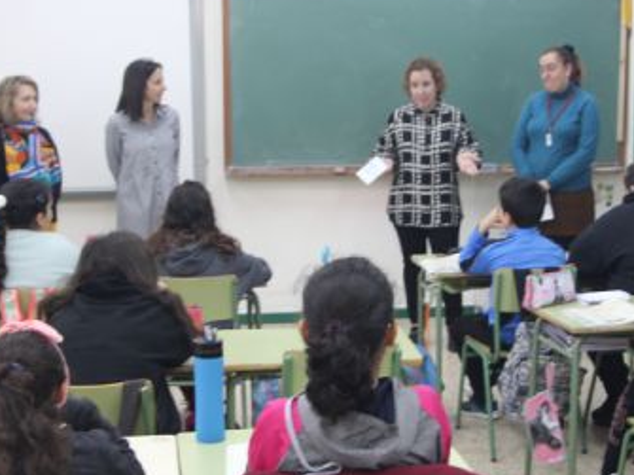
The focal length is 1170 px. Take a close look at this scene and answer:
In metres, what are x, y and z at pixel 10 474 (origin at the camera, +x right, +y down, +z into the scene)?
(-0.55, 0.43, 2.12)

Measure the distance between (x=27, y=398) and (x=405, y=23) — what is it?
5007mm

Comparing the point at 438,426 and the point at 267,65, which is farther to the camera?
the point at 267,65

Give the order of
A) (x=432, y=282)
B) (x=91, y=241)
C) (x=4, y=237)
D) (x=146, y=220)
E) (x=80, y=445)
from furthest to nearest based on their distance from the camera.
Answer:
(x=146, y=220), (x=432, y=282), (x=4, y=237), (x=91, y=241), (x=80, y=445)

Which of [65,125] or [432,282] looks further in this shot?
[65,125]

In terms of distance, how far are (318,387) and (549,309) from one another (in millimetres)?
2382

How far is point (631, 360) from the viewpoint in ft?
15.2

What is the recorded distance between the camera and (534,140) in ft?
20.6

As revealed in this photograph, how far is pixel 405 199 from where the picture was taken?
20.4 feet

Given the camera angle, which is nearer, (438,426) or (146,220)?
(438,426)

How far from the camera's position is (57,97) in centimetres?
668

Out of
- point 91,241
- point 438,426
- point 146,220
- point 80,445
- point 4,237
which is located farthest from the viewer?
point 146,220

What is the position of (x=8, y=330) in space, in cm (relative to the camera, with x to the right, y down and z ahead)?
(-62, 19, 236)

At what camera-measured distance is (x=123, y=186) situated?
595cm

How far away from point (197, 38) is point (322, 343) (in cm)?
501

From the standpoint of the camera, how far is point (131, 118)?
582cm

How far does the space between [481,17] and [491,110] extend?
0.55 m

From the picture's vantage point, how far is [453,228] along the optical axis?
246 inches

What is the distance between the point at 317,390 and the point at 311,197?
201 inches

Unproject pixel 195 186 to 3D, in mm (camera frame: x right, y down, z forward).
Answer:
(-464, -195, 4521)

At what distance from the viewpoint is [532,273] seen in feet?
14.0

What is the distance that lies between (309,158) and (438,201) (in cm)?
105

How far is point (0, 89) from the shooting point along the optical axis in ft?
18.0
